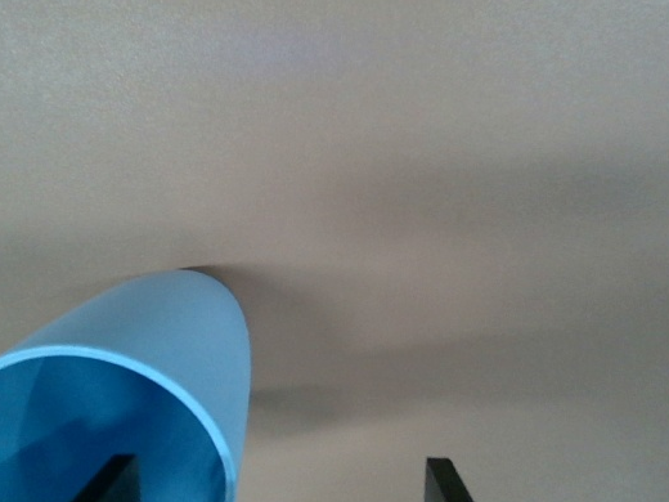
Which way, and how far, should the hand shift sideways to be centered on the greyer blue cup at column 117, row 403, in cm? 7.1 centimeters to the left
